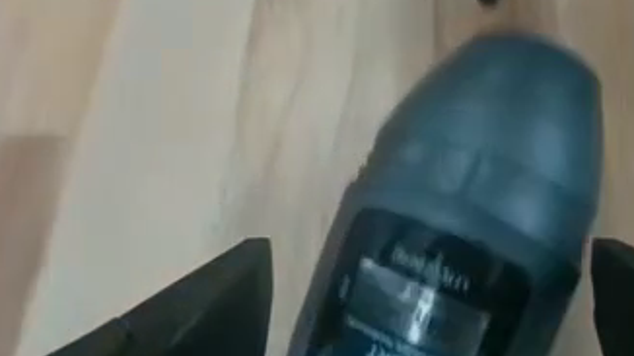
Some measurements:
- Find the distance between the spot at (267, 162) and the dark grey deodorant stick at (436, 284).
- About 7.3 cm
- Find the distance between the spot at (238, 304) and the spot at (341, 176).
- About 7.5 cm
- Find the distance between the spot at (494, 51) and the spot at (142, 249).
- About 9.6 cm
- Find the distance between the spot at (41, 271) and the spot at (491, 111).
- About 11.6 cm
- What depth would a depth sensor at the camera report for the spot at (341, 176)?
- About 15.8 cm
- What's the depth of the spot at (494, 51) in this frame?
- About 11.9 cm
